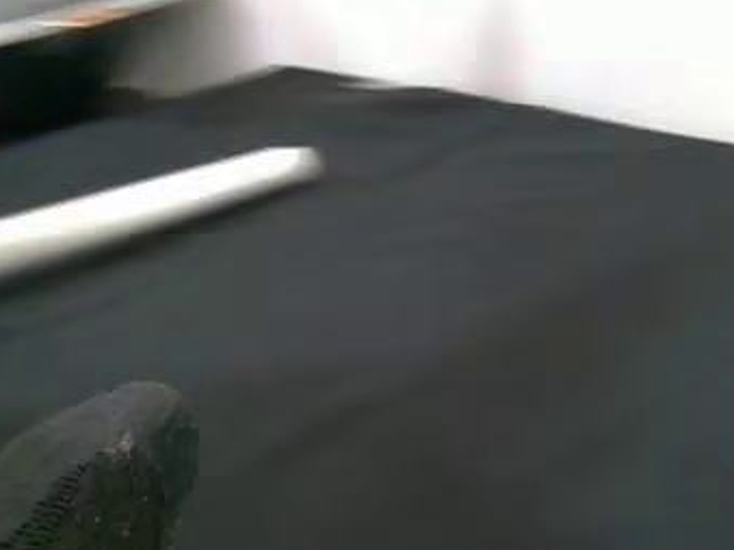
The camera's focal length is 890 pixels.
Depth comparison of the point at column 390, row 356 and the point at column 9, row 514: the farther is the point at column 390, row 356.
In this image, the depth of the point at column 141, row 421 is roughly 3.5 inches.
The depth of the point at column 377, row 55 is 33.5 inches.
The point at column 137, row 470 sits 3.3 inches from the camera.
The estimated depth of the point at column 74, row 503 from the camera is 2.9 inches.
